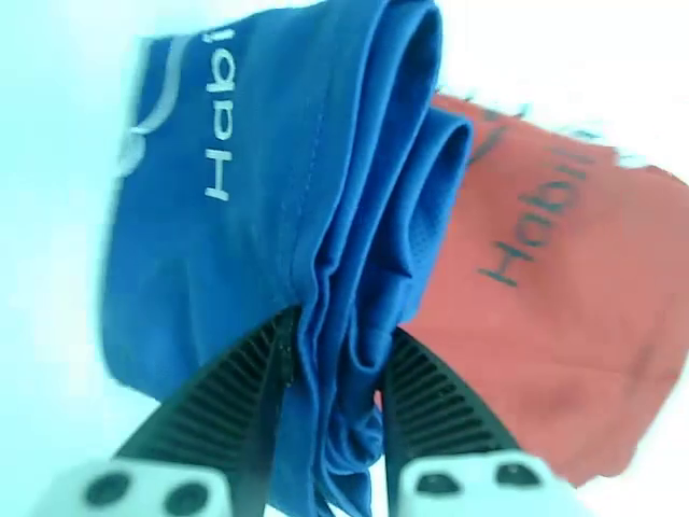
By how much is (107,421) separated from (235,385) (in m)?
0.178

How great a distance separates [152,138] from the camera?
0.668 ft

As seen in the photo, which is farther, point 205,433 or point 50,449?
point 50,449

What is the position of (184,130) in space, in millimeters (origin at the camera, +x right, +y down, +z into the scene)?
(-59, -46, 187)

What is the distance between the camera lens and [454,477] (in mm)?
75

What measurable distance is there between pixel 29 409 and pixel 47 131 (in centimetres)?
13.5

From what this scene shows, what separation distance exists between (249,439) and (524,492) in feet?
0.156

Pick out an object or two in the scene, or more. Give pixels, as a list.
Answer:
- blue shirt [270, 194]
- red shirt [538, 324]

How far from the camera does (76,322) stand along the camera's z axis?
0.234 metres

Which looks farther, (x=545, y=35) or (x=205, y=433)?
(x=545, y=35)

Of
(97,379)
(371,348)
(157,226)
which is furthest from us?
(97,379)

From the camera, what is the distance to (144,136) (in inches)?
8.23

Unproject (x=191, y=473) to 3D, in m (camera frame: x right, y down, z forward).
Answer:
(-0.022, 0.033, 0.074)

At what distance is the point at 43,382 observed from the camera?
0.238 m

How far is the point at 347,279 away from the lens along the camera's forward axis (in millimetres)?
123

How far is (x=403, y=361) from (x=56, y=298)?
7.39 inches

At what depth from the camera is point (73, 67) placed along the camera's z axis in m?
0.213

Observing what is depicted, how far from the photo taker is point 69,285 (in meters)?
0.230
